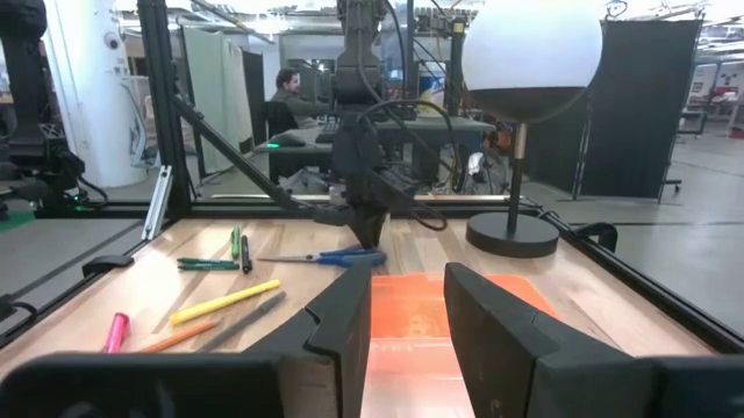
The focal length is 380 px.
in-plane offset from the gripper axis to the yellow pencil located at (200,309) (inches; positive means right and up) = [-8, -8]
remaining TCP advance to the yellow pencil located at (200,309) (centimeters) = 27
